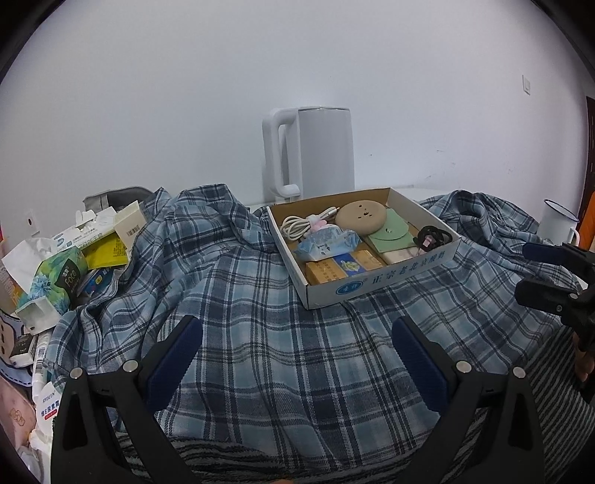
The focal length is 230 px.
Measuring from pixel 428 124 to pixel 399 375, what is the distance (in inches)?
25.60

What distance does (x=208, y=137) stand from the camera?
0.44 m

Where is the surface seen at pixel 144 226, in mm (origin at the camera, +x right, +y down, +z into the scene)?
(-262, -44, 329)

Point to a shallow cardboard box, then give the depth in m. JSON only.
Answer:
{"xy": [377, 279], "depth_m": 0.241}

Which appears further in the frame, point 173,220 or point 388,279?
point 173,220

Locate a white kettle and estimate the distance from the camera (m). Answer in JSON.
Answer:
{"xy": [323, 152], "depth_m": 0.386}

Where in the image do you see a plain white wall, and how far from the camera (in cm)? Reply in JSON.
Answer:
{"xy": [185, 92], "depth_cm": 37.3}

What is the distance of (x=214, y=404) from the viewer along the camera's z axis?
0.482 ft

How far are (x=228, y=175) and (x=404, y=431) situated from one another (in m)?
0.55

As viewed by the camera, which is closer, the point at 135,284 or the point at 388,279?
the point at 388,279

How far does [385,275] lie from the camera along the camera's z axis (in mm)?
242

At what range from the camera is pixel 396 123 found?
0.49 meters

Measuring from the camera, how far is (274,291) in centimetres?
27.0

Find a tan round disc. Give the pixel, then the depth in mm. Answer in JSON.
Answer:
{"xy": [363, 217], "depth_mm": 332}

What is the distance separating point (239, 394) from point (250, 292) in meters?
0.13

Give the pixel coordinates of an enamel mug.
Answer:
(557, 223)

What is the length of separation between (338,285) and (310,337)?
2.32 inches

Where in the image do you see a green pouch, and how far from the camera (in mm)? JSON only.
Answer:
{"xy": [390, 235], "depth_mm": 315}

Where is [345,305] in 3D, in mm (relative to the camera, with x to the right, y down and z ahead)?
(52, 58, 240)

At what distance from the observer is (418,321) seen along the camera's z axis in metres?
0.21

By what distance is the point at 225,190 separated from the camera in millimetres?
411

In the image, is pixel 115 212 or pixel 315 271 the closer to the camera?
pixel 315 271

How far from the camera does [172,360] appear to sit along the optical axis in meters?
0.07
